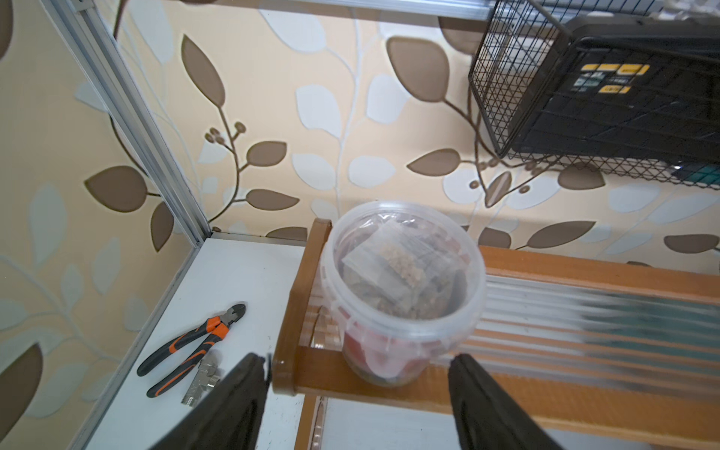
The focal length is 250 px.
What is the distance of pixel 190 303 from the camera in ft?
1.492

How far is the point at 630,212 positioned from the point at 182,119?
79.5cm

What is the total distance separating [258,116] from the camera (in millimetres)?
388

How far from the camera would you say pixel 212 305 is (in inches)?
17.83

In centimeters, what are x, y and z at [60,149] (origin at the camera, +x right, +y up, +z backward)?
(-37.2, 8.8, -31.3)

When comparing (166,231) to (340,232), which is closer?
(340,232)

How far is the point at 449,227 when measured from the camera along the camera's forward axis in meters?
0.121

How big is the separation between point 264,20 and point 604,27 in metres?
0.327

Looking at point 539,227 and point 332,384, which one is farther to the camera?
point 539,227

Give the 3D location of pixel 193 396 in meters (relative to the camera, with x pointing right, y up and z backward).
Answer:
(-0.233, -0.225, -0.352)

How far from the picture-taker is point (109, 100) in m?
0.358

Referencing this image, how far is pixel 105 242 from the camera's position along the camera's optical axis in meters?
0.379

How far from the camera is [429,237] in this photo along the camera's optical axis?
0.395ft

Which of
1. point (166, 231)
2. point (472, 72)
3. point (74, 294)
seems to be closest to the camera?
point (472, 72)

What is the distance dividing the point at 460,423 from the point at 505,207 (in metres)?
0.465

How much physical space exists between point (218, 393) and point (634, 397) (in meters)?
0.202

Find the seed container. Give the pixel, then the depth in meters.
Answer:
(402,281), 0.105 meters

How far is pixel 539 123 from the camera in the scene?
0.195m
